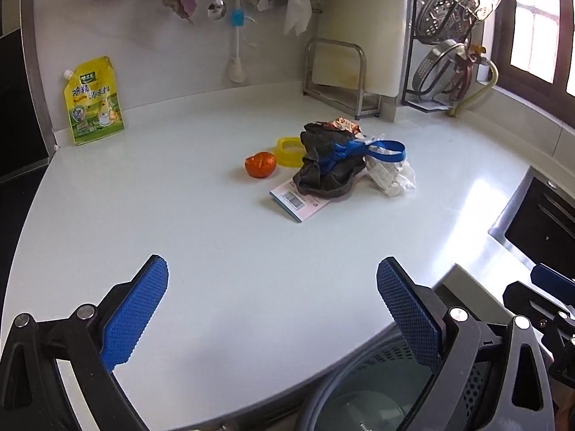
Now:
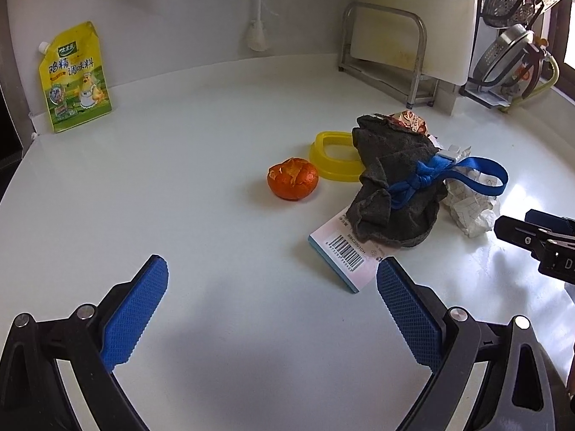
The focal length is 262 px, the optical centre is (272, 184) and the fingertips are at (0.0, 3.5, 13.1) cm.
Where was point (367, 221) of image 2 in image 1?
[306, 183]
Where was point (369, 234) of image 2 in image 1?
[307, 189]
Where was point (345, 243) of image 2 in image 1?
[292, 195]
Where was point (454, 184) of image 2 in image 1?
[369, 160]
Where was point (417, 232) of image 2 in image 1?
[338, 186]
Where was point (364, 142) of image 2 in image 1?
[307, 139]
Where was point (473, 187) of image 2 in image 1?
[376, 157]
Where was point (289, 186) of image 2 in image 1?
[257, 166]
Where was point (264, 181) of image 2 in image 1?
[242, 167]
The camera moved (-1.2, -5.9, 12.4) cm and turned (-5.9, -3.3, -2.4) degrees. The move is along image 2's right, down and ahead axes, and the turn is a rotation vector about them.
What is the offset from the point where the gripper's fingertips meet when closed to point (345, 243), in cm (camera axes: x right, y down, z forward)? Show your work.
In image 1: (292, 195)
Lens distortion: small
Corrected for the turn = (292, 195) rotated by (5.9, 3.3, 2.4) degrees = (307, 169)
Shift in y = 169 - 243 = -74 px
Pixels from centre = 169 - 184 = -15 px
Depth = (focal length * move down - pixels from centre * move ahead) / shift = (262 * (-5.9) - (-15) * 12.4) / (-74) = (-1545.8 - (-186)) / (-74) = -1359.8 / (-74) = 18.4 cm
Right of the camera: about 5.3 cm
Down from the camera: about 4.3 cm
Offset = (right, down, depth) - fingertips = (5.3, 4.3, 18.4) - (0.0, 3.5, 13.1) = (5.3, 0.8, 5.3) cm
Between the fingers? no
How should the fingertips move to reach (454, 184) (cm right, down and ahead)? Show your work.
In image 1: (369, 160)
Lens distortion: too large to triangulate
Depth: about 18.3 cm
Right of the camera: about 15.4 cm
Down from the camera: about 0.0 cm
Offset = (right, down, depth) - fingertips = (15.4, 0.0, 18.3) - (0.0, 3.5, 13.1) = (15.4, -3.5, 5.2) cm
Between the fingers? no
